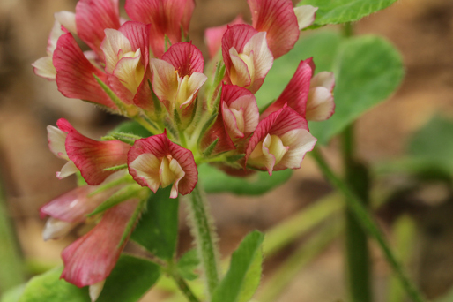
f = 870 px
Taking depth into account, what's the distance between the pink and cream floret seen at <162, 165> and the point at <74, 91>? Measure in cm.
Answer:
1.4 cm.
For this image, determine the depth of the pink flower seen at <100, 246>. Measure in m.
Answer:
0.095 m.
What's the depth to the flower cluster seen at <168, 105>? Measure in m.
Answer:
0.091 m.
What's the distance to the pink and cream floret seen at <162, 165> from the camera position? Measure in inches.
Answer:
3.4 in.
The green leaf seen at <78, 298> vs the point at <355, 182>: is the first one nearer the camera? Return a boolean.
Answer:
True
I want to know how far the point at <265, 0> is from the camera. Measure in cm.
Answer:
9.2 cm.
